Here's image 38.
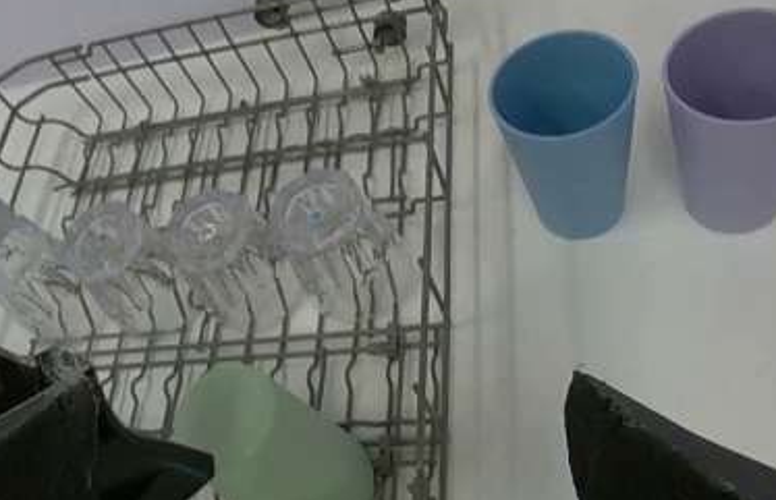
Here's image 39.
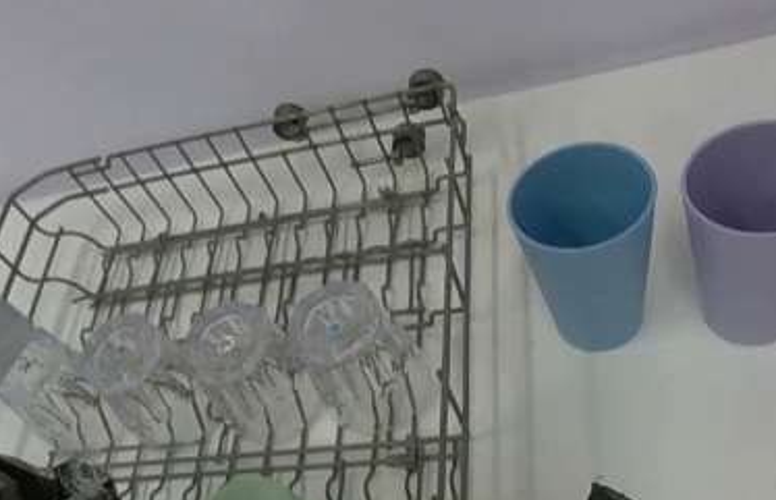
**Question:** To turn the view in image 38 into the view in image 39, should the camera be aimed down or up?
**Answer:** Up

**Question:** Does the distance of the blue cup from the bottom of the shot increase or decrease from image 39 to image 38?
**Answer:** Increase

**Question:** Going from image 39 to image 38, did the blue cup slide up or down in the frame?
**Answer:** Up

